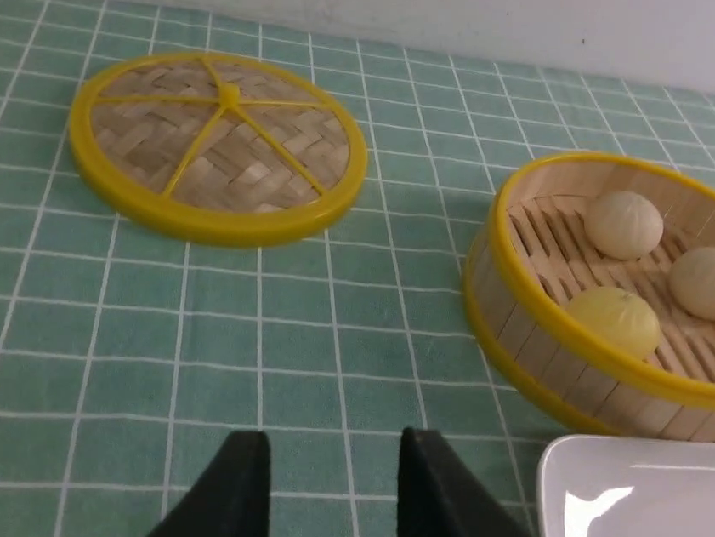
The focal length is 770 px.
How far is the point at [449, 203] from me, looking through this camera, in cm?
roughly 61.7 centimeters

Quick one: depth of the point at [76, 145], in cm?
roughly 51.5 centimeters

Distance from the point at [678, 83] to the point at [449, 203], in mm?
roughly 410 millimeters

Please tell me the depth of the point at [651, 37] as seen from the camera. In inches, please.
roughly 32.6 inches

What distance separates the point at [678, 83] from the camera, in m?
roughly 0.877 meters

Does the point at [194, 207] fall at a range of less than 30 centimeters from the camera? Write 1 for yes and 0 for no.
0

